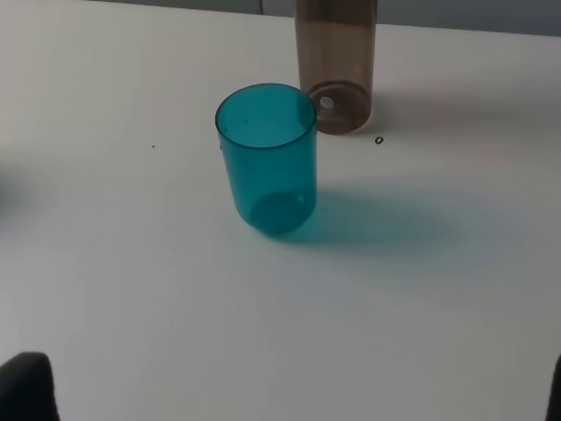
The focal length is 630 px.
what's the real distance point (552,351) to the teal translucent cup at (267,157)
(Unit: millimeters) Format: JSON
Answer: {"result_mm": 214}
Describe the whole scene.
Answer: A translucent teal cup stands on a plain white surface, with a taller see-through brown container behind it that is cut off by the top of the photo. Both cast shadows to the right, and the teal cup's shadow is tinted blue-green. Dark shapes, probably parts of the gripper, show at the bottom corners.
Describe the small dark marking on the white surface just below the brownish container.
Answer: It is a small dark ring-shaped mark, like a tiny oval outline.
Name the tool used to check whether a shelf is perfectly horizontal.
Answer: A spirit level.
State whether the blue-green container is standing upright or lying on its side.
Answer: It is standing upright.
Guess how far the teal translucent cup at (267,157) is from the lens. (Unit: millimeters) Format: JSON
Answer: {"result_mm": 400}
